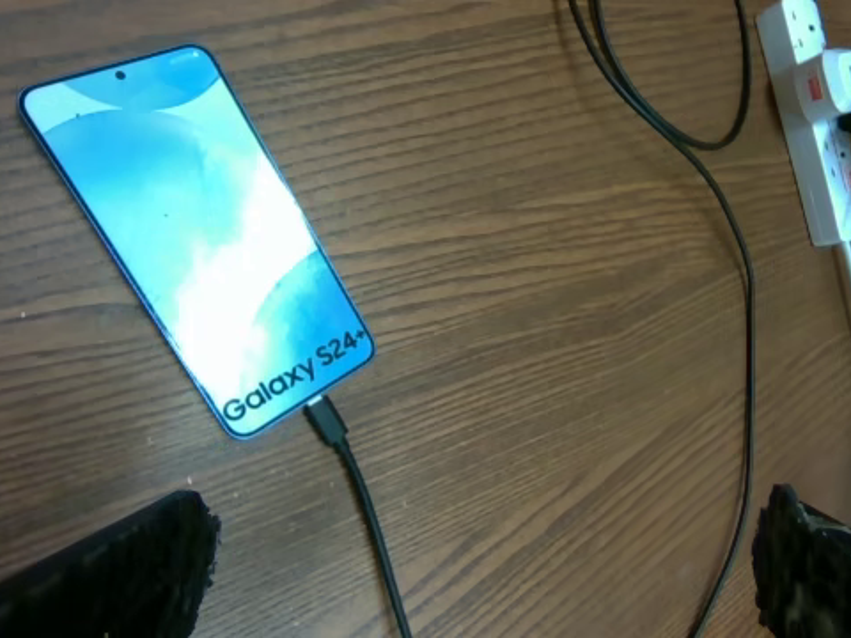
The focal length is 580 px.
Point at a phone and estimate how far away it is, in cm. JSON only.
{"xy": [142, 126], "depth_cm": 23.2}
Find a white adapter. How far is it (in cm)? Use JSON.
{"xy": [823, 89], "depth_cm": 43.8}
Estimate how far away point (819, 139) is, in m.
0.469
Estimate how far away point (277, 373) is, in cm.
25.2
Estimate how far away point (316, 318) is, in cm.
26.2
